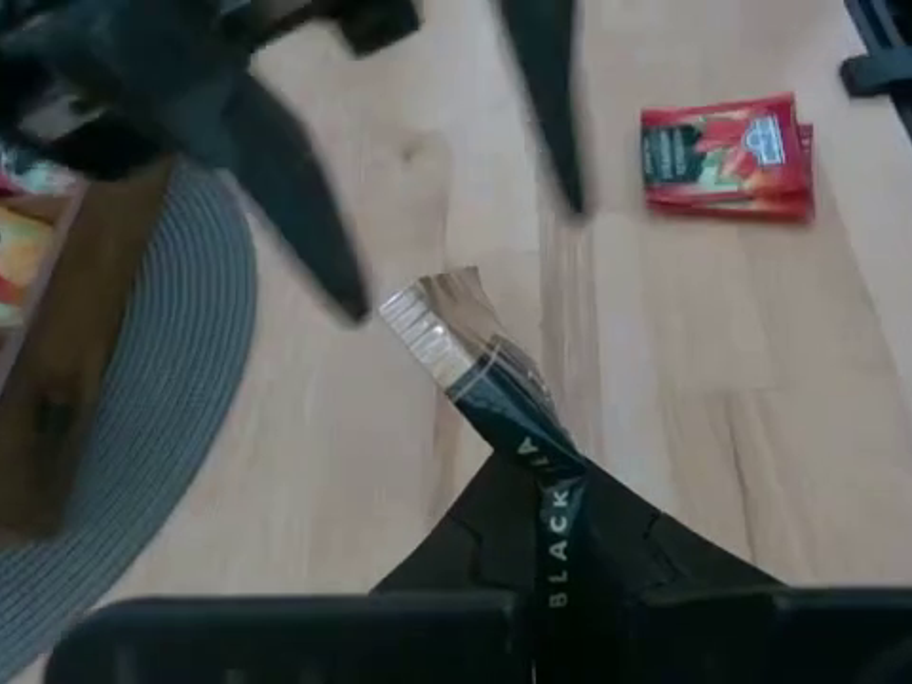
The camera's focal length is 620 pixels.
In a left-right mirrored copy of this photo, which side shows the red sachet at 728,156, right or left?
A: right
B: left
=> B
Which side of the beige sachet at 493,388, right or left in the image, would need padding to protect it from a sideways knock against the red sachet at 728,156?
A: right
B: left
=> A
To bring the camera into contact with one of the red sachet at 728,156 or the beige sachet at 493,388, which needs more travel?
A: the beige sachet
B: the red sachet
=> B
